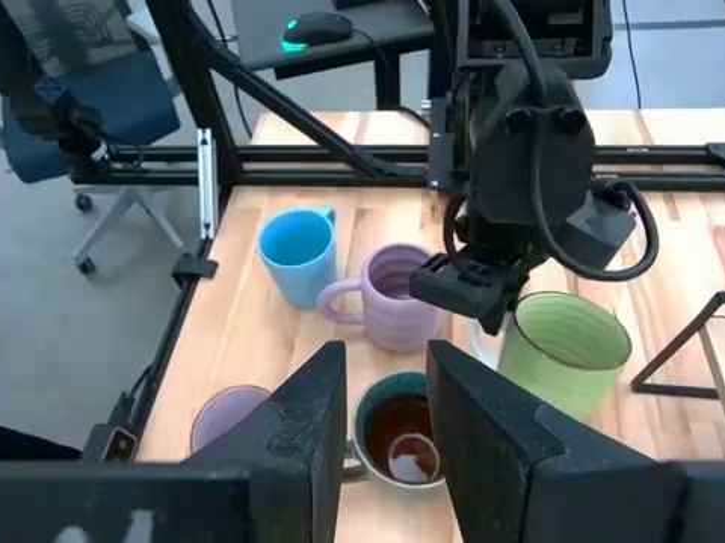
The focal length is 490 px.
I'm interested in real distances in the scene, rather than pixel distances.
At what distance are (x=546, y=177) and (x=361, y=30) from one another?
0.772 m

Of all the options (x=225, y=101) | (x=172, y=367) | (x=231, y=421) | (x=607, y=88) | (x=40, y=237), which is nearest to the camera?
(x=231, y=421)

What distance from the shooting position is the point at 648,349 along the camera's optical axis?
547mm

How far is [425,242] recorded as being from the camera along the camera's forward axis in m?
0.661

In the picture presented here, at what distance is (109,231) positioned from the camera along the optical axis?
1.875 meters

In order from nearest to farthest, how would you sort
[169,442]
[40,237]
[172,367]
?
[169,442]
[172,367]
[40,237]

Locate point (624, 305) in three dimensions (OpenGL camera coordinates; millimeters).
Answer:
(306, -40, -582)

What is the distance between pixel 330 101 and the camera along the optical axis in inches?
83.06

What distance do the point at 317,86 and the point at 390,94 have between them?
818 mm

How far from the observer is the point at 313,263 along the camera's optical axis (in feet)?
1.772

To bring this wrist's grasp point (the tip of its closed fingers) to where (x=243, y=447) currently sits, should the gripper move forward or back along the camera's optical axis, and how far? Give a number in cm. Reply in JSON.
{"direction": "back", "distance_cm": 4.9}

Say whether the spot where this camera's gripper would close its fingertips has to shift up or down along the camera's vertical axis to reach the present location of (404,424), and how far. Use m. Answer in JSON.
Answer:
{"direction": "down", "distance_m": 0.131}

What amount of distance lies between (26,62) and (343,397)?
760 mm

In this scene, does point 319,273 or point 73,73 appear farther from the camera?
point 73,73

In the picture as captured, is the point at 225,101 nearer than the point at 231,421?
No

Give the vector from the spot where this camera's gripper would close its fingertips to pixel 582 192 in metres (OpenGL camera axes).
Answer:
(0.107, 0.060, -0.147)

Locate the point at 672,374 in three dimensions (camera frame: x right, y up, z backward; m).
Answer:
(0.329, -0.110, -0.527)

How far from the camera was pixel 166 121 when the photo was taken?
4.811 feet

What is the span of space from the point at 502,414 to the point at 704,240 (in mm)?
695

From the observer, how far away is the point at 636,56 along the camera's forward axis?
2.330 metres

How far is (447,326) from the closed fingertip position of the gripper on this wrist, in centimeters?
48.2

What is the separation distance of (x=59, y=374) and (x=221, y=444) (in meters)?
1.763

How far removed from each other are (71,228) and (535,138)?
2.087 m

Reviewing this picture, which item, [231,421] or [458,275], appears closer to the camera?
[458,275]

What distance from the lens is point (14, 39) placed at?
607 mm

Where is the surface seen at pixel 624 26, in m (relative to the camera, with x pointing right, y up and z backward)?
(1.318, 1.236, -2.498)

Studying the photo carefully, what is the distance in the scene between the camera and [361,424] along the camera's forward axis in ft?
1.355
